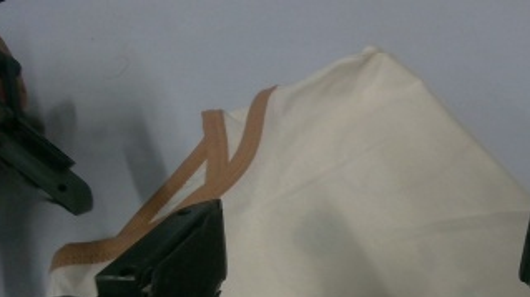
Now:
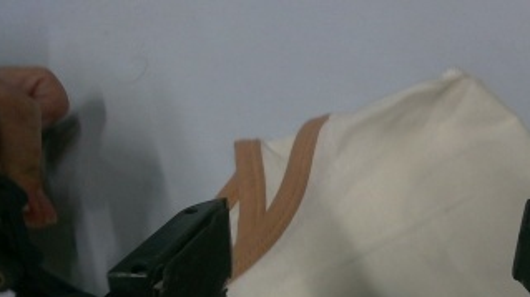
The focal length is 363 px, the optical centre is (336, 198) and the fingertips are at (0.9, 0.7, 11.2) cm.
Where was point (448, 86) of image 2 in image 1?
[368, 59]
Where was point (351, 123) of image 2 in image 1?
[293, 91]
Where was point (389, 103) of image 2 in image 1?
[323, 74]
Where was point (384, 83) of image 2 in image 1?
[319, 60]
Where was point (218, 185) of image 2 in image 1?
[190, 146]
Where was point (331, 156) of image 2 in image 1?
[279, 117]
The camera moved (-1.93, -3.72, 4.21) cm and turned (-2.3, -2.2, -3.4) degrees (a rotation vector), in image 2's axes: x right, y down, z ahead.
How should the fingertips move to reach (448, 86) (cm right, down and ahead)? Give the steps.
In image 1: (368, 59)
Lens distortion: small
With the camera's turn undone = (368, 59) rotated by (2.3, 2.2, 3.4) degrees = (392, 44)
Parallax in x = 392 - 448 = -56 px
Pixels from centre = 392 - 336 = 56 px
Depth = (focal length · move right - pixels from centre · move ahead) / parallax = (363 · (-1.93) - 56 · 4.21) / (-56) = (-700.59 - 235.76) / (-56) = -936.35 / (-56) = 16.7 cm
Right of the camera = (x - centre x) · depth / focal length = (448 - 336) · 16.7 / 363 = 5.2 cm
Down from the camera = (y - centre y) · depth / focal length = (86 - 198) · 16.7 / 363 = -5.2 cm
Offset = (right, down, depth) - fingertips = (5.2, -5.2, 16.7) - (0.9, 0.7, 11.2) = (4.3, -5.9, 5.5) cm
Is that point where the fingertips would close? no
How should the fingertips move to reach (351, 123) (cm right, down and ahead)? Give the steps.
In image 1: (293, 91)
Lens distortion: small
With the camera's turn undone = (293, 91) rotated by (2.3, 2.2, 3.4) degrees = (314, 73)
Parallax in y = 73 - 123 = -50 px
Pixels from centre = 73 - 198 = -125 px
Depth = (focal length · move down - pixels from centre · move ahead) / parallax = (363 · (-3.72) - (-125) · 4.21) / (-50) = (-1350.36 - (-526.25)) / (-50) = -824.11 / (-50) = 16.5 cm
Right of the camera = (x - centre x) · depth / focal length = (351 - 336) · 16.5 / 363 = 0.7 cm
Down from the camera = (y - centre y) · depth / focal length = (123 - 198) · 16.5 / 363 = -3.4 cm
Offset = (right, down, depth) - fingertips = (0.7, -3.4, 16.5) - (0.9, 0.7, 11.2) = (-0.2, -4.1, 5.3) cm
Is that point where the fingertips would close? no
